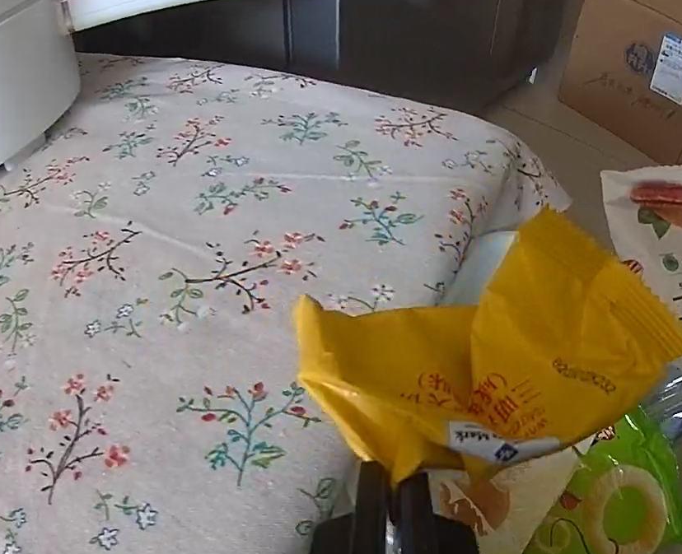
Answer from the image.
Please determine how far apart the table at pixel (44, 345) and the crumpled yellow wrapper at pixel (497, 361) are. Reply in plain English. Around 21.3cm, point to point.
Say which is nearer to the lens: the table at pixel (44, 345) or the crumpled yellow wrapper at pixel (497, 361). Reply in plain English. The nearer one is the crumpled yellow wrapper.
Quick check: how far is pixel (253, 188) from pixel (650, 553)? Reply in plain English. Roughly 32.6cm in a straight line.
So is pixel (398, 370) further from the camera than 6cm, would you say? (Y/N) Y
